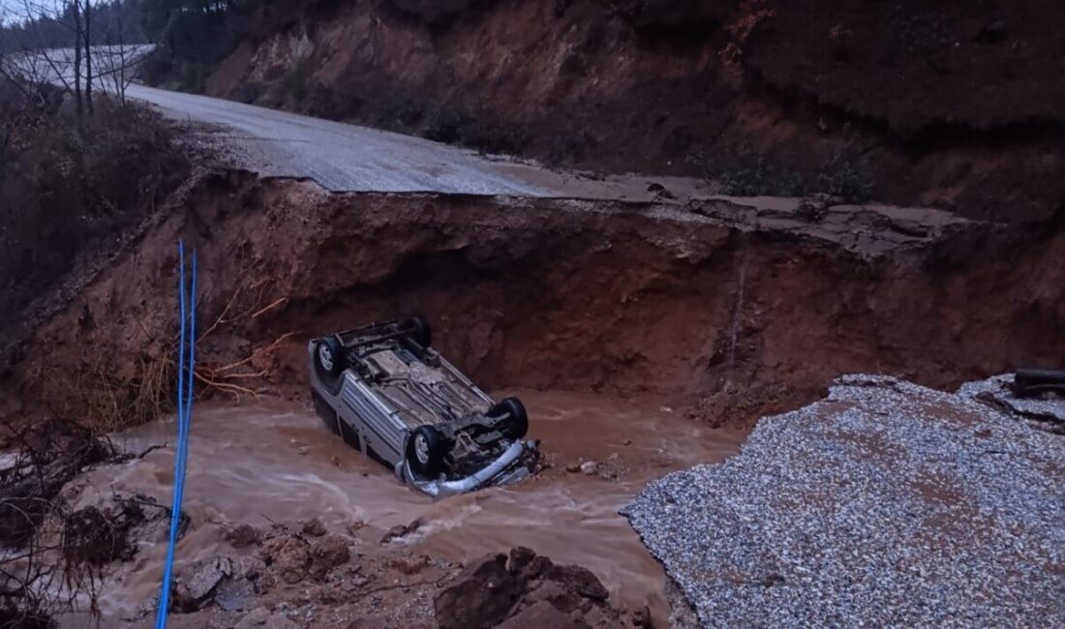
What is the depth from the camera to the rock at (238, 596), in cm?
576.2
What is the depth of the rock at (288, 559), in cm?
600.4
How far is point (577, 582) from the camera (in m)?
5.078
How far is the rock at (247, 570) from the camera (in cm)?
603.9
